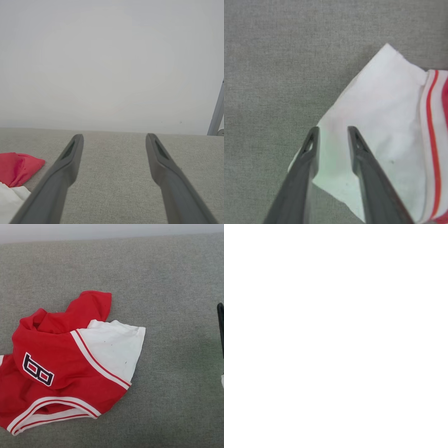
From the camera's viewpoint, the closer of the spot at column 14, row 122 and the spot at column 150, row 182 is the spot at column 150, row 182.
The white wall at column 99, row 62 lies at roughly 51cm from the camera.
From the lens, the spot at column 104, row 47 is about 49cm away.
